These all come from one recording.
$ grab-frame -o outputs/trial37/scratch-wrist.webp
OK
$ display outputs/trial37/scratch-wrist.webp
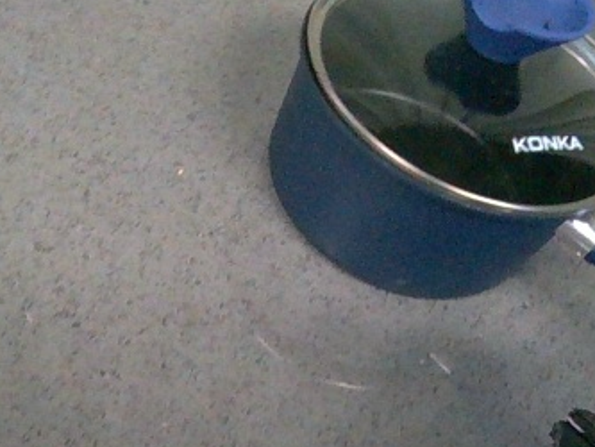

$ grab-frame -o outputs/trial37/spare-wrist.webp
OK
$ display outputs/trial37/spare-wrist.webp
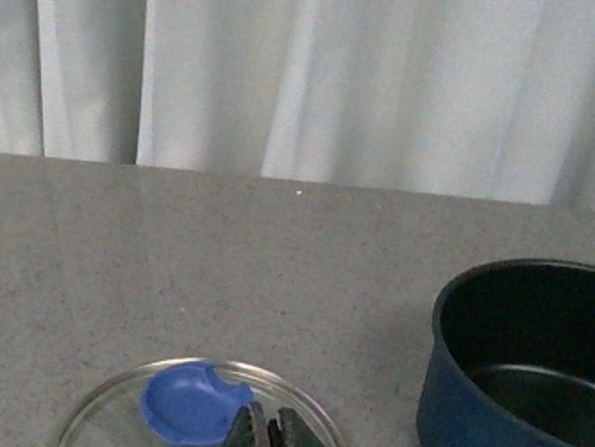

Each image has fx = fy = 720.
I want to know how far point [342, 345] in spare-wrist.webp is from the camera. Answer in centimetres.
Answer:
About 50.0 centimeters.
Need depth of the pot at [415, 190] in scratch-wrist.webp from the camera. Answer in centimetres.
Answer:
About 30.7 centimeters.
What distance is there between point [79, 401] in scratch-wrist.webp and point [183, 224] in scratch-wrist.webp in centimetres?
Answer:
About 10.8 centimeters.
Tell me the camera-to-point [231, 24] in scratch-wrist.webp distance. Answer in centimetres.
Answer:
About 46.9 centimeters.
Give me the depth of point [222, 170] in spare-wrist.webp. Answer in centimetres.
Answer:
About 74.7 centimeters.
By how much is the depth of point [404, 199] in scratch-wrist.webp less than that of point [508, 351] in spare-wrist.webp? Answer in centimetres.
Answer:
15.9 centimeters.
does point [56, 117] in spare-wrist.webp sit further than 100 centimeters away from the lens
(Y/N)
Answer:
N.
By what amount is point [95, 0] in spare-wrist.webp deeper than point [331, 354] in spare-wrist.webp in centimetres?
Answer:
About 14.6 centimeters.
